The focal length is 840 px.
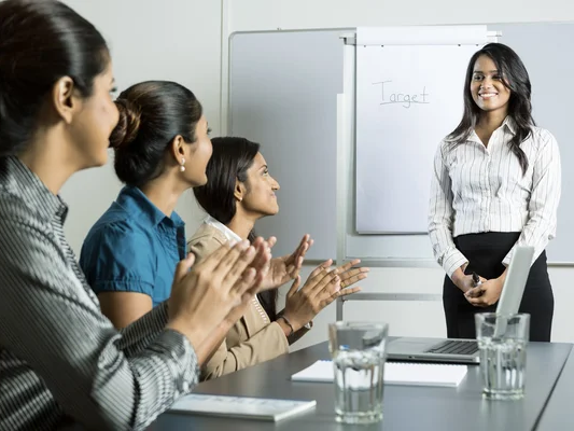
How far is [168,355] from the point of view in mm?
1110

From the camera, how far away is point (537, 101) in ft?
12.8

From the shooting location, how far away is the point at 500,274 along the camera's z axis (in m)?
2.93

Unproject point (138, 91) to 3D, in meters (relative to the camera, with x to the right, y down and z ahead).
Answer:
(-0.36, -0.30, 2.03)

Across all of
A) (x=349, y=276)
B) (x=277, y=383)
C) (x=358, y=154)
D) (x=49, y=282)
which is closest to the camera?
(x=49, y=282)

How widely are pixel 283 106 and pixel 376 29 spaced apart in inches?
25.1

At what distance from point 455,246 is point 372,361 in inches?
79.1

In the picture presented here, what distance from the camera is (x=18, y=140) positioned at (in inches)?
46.9

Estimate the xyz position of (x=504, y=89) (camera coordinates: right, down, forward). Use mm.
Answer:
(798, -460, 3074)

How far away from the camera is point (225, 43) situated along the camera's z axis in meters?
4.25

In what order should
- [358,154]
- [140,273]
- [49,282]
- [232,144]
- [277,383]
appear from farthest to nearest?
[358,154], [232,144], [140,273], [277,383], [49,282]

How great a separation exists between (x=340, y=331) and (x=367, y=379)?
0.07 metres

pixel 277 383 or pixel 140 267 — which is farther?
pixel 140 267

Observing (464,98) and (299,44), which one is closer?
(464,98)

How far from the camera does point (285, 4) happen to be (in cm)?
419

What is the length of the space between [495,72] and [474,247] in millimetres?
651

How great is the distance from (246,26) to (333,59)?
497mm

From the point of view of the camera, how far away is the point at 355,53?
3.79 meters

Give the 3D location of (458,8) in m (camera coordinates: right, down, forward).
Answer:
(0.82, -0.99, 4.01)

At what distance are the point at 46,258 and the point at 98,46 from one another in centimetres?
36

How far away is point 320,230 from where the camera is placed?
410 centimetres

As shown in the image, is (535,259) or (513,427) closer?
(513,427)

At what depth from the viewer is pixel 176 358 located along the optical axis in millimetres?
1114
